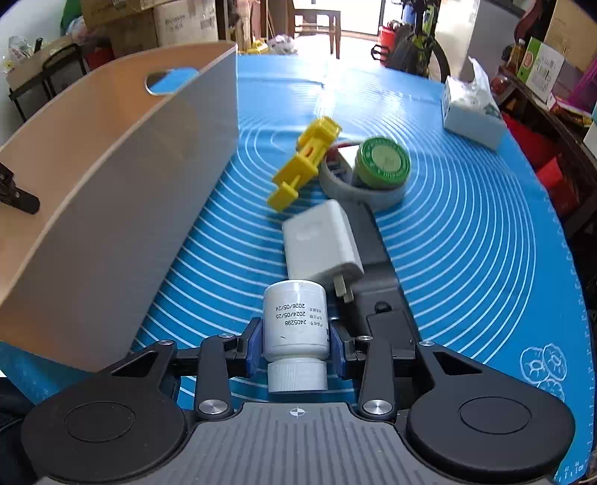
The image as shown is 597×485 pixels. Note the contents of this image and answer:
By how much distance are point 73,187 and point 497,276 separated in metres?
0.45

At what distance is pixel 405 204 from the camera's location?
24.2 centimetres

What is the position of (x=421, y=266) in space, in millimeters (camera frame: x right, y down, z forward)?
(97, 3, 206)

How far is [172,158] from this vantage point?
15.3 cm

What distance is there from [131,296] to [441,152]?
1.155ft

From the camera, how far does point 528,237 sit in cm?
22.8

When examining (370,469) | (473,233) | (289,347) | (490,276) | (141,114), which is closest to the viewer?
(370,469)

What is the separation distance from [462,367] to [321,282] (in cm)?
10.4

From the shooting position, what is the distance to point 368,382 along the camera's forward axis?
6.9 centimetres

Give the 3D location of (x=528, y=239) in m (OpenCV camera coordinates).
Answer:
(0.250, -0.026, 0.227)

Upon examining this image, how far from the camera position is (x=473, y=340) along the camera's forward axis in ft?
0.57

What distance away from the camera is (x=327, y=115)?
1.071 feet

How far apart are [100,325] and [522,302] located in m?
0.32

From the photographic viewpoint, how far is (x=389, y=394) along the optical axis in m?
0.06

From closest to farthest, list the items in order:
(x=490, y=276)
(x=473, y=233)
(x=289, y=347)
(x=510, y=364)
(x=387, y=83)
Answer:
1. (x=289, y=347)
2. (x=510, y=364)
3. (x=490, y=276)
4. (x=473, y=233)
5. (x=387, y=83)

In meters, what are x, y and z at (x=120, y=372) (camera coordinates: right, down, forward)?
(-0.055, 0.034, 0.069)

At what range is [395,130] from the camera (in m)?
0.31

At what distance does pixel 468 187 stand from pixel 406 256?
140mm

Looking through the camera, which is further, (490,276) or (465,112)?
(465,112)

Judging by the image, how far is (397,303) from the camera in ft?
0.56

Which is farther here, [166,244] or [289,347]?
[166,244]

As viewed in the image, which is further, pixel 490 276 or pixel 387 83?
pixel 387 83

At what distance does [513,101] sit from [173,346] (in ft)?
4.56
